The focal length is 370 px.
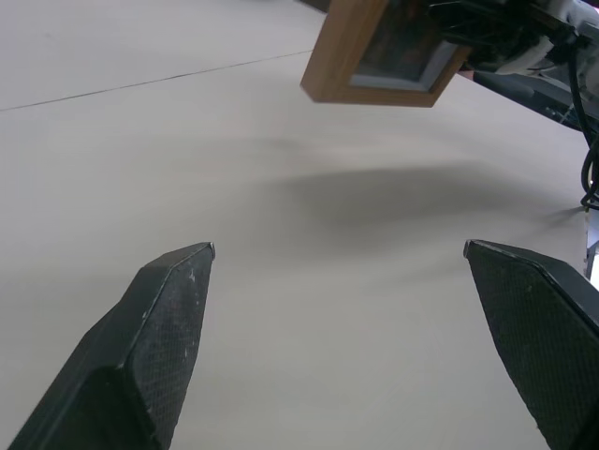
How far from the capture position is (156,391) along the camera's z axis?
6.3 centimetres

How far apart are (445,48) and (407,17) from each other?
0.050m

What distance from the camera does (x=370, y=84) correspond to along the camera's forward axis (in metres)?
0.238

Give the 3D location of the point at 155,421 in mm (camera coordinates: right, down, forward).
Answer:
(-24, 33, 61)

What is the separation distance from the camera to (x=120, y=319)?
0.201 feet

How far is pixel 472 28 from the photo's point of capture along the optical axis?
22.2 centimetres

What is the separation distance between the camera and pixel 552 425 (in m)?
0.066

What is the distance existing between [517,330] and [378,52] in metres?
0.191

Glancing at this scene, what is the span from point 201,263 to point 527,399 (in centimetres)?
7.7

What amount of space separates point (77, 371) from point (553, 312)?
0.081 metres

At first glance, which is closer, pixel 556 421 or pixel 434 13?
pixel 556 421

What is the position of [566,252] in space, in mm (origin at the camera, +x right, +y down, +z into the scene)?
(233, 23, 318)

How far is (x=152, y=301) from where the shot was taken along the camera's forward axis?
6.4cm

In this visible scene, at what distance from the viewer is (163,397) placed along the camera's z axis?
0.213 feet

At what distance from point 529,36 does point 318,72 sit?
143 mm

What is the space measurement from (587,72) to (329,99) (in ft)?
0.666

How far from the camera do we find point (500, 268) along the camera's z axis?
8.4 centimetres

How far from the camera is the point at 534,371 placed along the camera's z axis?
0.071 m

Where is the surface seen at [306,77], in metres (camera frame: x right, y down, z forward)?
(0.005, -0.096, 0.238)

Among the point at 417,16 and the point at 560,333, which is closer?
the point at 560,333

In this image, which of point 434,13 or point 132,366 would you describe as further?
point 434,13

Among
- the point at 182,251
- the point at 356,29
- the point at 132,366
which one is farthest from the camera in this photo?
the point at 356,29

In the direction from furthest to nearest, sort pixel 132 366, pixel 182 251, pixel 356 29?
pixel 356 29, pixel 182 251, pixel 132 366
